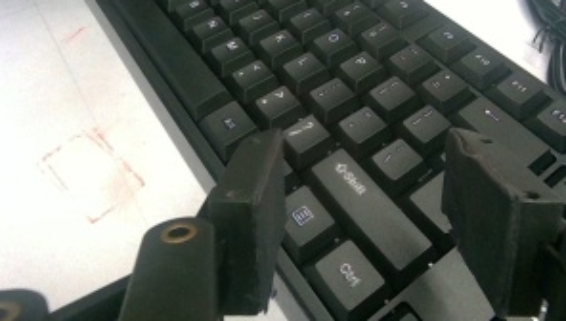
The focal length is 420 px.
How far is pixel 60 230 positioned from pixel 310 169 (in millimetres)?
96

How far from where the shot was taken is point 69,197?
17.2 centimetres

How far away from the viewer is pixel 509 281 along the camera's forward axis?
7.0 cm

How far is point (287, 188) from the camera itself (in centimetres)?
14.3

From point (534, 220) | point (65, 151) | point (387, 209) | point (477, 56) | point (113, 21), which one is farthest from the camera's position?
point (113, 21)

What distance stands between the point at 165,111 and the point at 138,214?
0.165ft

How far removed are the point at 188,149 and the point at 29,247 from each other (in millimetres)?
65

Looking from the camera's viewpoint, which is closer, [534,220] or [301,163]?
[534,220]

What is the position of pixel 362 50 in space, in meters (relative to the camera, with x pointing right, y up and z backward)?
(0.035, 0.048, -0.178)

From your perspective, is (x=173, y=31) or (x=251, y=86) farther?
(x=173, y=31)

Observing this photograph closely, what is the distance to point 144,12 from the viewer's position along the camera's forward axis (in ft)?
0.676

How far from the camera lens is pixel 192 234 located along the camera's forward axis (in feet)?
0.234

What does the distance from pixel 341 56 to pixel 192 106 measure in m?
0.064

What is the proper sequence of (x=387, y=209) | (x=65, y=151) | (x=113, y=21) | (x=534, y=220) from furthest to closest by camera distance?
(x=113, y=21)
(x=65, y=151)
(x=387, y=209)
(x=534, y=220)

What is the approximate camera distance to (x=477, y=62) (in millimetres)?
160

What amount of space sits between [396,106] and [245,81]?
6.1 cm

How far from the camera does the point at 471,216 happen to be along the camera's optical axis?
8.3cm

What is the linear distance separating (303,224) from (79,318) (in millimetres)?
77

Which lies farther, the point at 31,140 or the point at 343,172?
the point at 31,140

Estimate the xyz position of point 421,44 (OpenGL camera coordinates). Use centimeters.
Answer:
(6.1, 5.1, -17.5)

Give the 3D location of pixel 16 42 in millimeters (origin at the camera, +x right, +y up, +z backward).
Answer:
(-138, 62, -229)

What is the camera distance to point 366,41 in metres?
0.174

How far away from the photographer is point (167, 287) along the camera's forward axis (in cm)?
6.0
